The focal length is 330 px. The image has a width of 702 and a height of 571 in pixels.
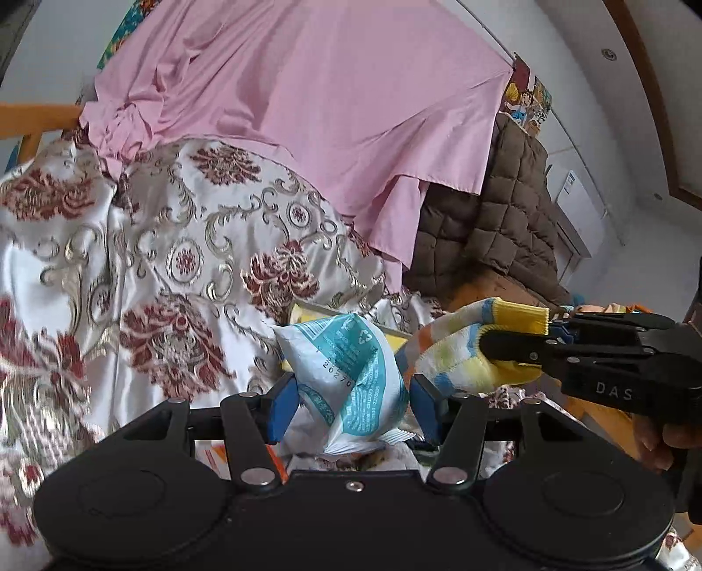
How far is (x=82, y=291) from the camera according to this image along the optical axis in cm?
22.5

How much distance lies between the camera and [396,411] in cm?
13.6

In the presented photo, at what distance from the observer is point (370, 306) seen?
2.501 feet

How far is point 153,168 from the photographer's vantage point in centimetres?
52.4

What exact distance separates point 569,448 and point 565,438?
13 millimetres

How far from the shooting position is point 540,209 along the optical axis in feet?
3.16

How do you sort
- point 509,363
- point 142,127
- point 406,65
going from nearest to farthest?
point 509,363 → point 142,127 → point 406,65

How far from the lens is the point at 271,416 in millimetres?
105

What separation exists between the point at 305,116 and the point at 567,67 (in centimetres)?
165.5

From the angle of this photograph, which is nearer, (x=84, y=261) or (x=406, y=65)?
(x=84, y=261)

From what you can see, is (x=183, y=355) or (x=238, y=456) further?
(x=183, y=355)

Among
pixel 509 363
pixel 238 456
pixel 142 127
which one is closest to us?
pixel 238 456

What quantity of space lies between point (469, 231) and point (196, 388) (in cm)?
84.5

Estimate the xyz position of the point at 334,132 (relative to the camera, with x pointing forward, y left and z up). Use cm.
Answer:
(101.1, 6.9, 57.6)

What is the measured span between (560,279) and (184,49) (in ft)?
8.37

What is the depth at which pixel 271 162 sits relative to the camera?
731 millimetres

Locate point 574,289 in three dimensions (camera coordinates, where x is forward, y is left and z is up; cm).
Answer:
(222.6, -177.3, 10.4)

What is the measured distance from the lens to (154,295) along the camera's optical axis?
1.243ft

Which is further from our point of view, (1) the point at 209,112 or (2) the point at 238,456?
(1) the point at 209,112

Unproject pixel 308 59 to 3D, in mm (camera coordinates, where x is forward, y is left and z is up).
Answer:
(846, 153, 791)

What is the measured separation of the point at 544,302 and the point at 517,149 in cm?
47.3

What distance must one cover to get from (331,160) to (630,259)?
292.8 cm

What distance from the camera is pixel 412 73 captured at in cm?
99.8
